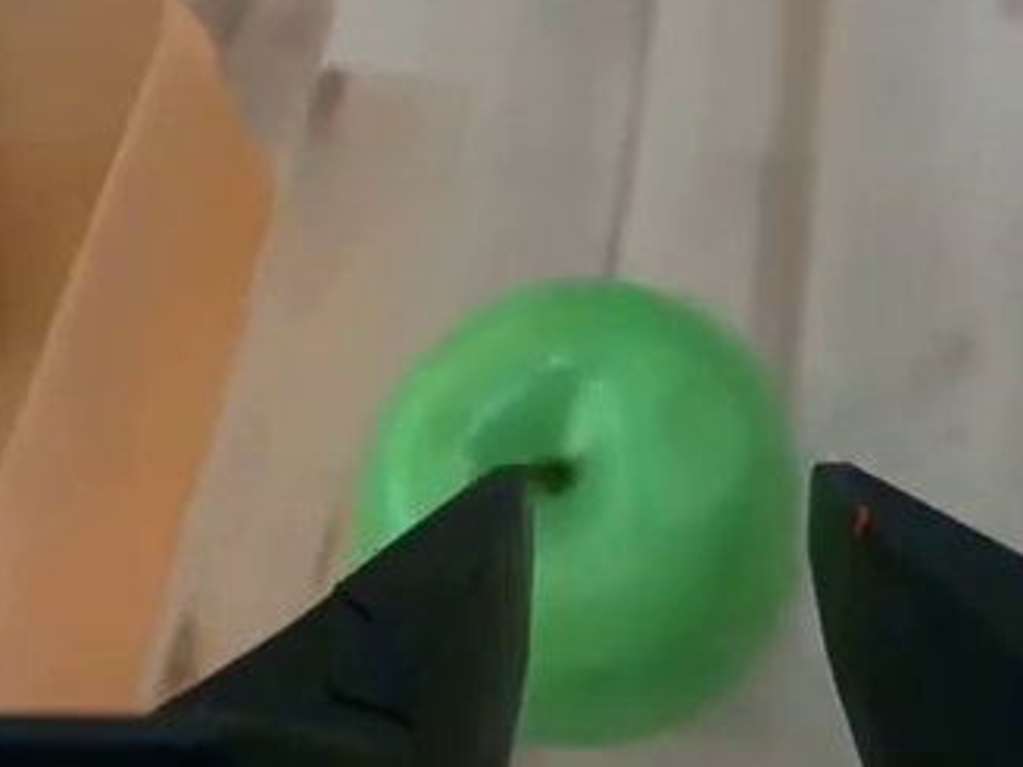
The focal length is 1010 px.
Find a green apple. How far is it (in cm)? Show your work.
Location: (594, 388)
Opposite edges: (449, 338), (747, 665)
Span in pixels = sqrt((747 - 449)^2 + (665 - 338)^2) = 442 px
Actual span: about 7.2 cm
Distance from the camera = focal length * actual span / span in pixels = 1010 * 7.2 / 442 = 16.5 cm
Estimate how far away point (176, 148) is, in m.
0.205
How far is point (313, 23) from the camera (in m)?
0.278
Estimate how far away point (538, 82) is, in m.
0.262
